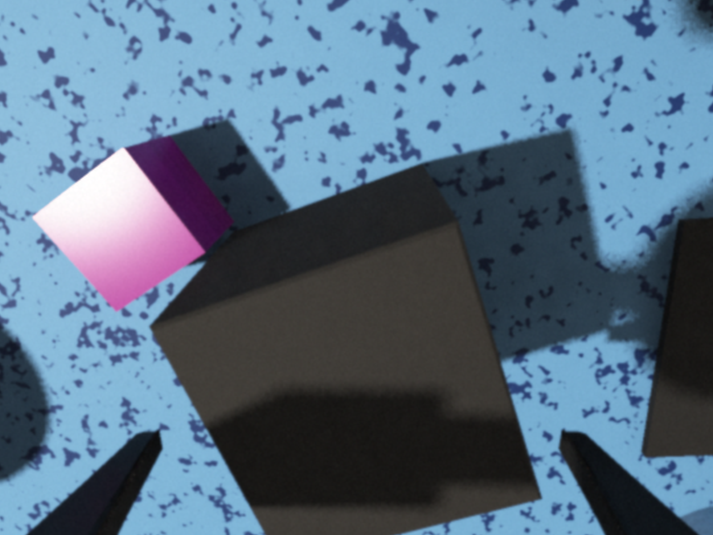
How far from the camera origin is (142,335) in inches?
6.94

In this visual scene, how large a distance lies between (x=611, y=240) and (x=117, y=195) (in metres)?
0.14

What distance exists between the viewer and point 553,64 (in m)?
0.14

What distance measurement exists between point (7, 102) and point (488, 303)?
0.16 meters

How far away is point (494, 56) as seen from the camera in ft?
0.48

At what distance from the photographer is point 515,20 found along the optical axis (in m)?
0.14

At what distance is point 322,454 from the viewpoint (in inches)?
4.24

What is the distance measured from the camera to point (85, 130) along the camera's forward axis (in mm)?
154

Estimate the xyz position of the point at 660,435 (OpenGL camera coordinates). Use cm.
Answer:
(10.6, -5.8, -18.1)

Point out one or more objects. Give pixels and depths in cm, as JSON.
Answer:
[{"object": "box", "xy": [351, 370], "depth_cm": 10.1}, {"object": "cube", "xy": [135, 220], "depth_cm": 13.0}]

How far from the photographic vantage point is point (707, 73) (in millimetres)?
145

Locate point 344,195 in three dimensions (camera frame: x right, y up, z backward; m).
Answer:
(-0.003, 0.021, -0.151)

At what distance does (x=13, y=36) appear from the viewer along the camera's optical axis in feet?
0.48

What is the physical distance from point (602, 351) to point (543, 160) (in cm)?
6.9
